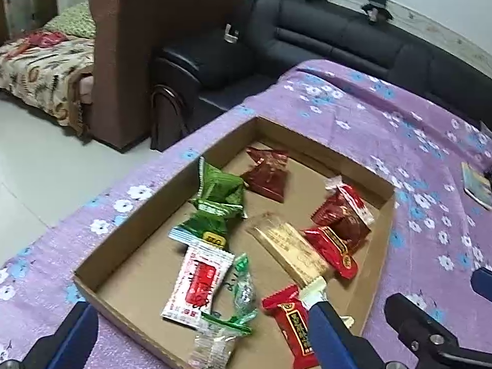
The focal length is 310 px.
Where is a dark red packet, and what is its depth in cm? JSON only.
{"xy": [268, 170], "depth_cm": 31.8}
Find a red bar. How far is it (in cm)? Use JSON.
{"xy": [293, 326], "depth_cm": 22.3}
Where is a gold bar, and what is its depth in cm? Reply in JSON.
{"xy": [293, 251], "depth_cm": 27.6}
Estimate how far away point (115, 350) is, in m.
0.215
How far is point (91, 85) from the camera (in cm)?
132.9
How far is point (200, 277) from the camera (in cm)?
24.5
